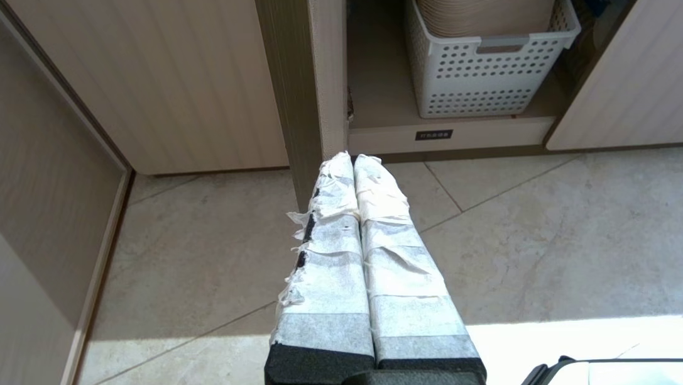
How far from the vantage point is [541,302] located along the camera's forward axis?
717mm

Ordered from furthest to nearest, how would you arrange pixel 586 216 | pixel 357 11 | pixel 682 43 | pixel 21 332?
pixel 357 11, pixel 586 216, pixel 682 43, pixel 21 332

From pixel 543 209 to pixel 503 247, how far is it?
12.4 cm

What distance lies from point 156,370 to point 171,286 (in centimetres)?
14.9

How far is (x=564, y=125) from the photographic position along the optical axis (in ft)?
2.54

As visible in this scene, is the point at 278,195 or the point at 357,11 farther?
the point at 357,11

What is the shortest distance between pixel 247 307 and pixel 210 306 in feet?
0.22

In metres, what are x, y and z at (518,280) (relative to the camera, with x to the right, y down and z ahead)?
(0.314, 0.158, 0.739)

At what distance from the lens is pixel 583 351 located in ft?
2.21

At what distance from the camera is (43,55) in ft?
2.01

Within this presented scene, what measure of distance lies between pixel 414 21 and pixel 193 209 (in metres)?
0.57

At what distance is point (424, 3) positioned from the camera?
684mm

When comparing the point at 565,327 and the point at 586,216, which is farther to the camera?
the point at 586,216

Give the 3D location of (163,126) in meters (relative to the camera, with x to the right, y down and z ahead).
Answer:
(-0.330, -0.121, 0.731)

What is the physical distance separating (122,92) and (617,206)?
36.98 inches

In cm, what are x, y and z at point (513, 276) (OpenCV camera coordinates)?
(30.7, 15.1, 74.3)

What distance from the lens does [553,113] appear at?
0.85m

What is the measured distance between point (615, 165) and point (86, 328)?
107.9 centimetres

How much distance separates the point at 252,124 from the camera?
73.1cm

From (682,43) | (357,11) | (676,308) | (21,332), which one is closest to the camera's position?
(21,332)

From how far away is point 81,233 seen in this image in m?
0.70

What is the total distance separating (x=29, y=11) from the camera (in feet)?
1.74

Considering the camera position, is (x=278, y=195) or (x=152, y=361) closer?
(x=152, y=361)
